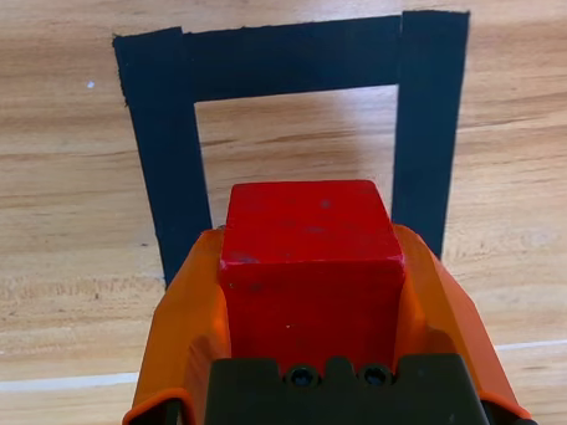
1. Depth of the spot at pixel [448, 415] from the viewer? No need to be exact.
7 cm.
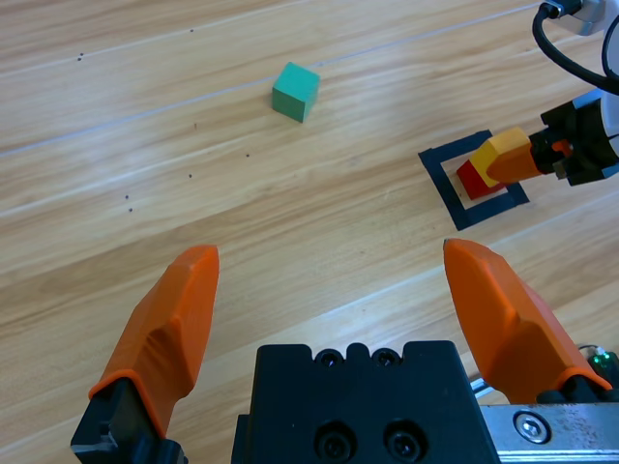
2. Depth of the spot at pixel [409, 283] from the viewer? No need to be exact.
41 cm.
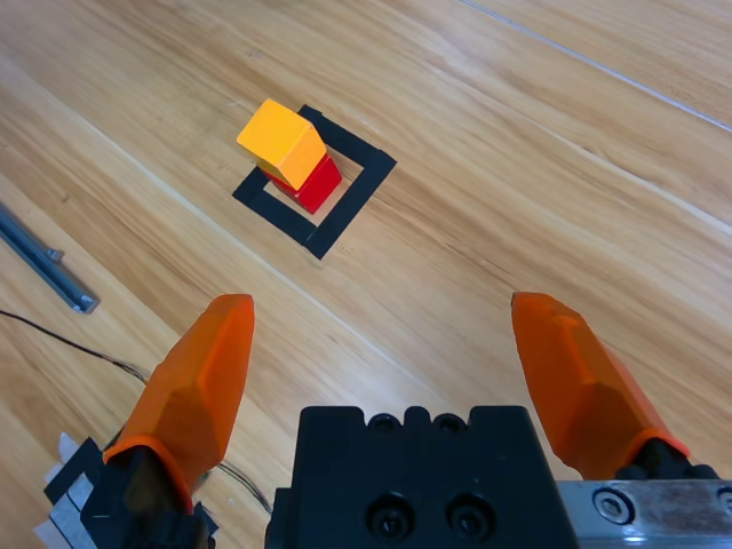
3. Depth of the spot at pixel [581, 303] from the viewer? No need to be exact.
32 cm.
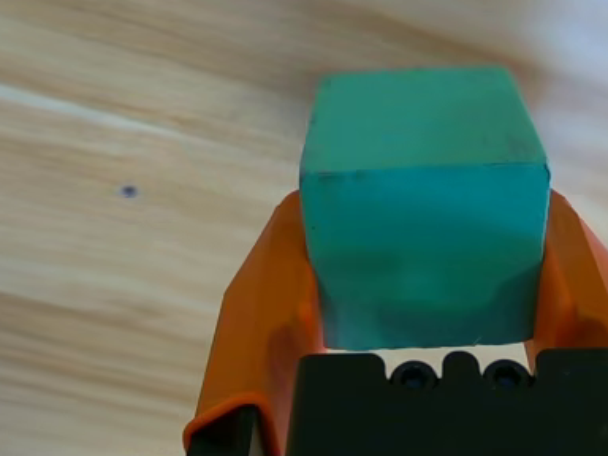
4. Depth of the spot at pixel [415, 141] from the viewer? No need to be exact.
11 cm.
